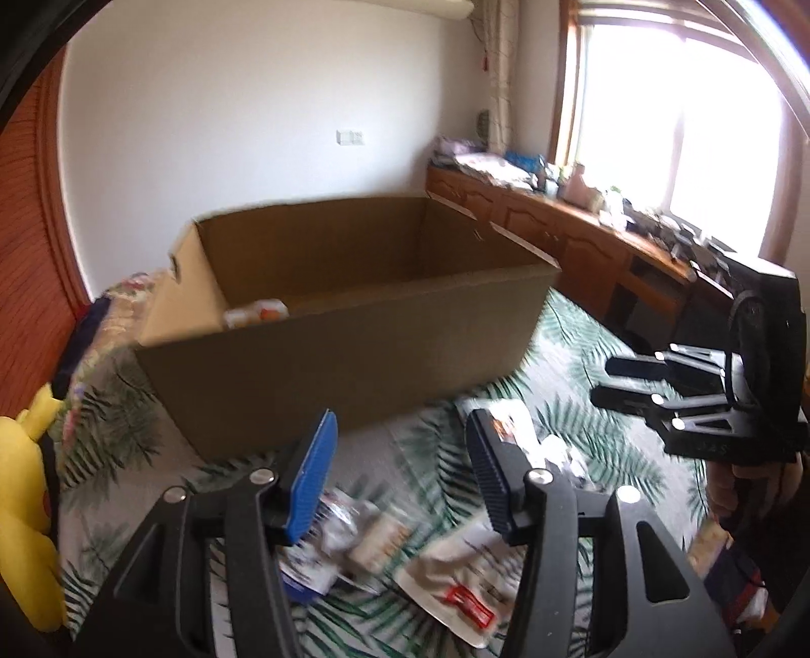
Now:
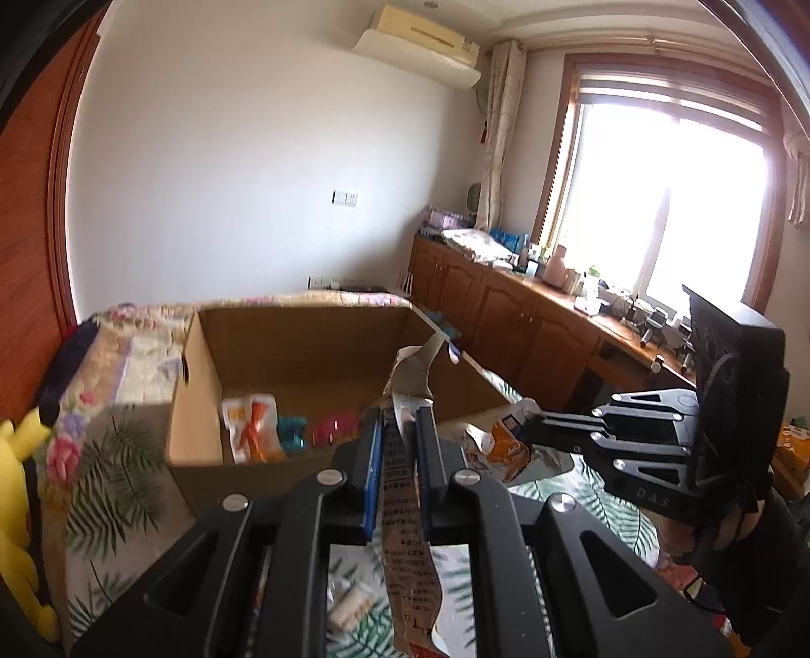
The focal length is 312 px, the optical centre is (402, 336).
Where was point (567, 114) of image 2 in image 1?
[569, 37]
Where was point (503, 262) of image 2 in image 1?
[522, 184]
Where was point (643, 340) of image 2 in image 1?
[673, 257]
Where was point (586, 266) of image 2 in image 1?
[607, 185]
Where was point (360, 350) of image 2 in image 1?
[377, 246]
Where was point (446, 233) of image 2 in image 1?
[459, 159]
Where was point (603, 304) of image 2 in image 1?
[629, 221]
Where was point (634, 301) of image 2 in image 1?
[660, 219]
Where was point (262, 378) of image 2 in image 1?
[269, 290]
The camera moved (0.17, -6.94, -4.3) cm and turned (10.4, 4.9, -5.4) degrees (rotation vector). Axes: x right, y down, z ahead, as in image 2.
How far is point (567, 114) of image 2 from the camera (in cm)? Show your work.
Same point in image 1: (569, 37)
Lens distortion: too large to triangulate
Estimated depth ≈ 139.4 cm
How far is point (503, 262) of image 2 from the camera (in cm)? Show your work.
Same point in image 1: (522, 184)
Lens distortion: too large to triangulate
Estimated depth ≈ 171.1 cm
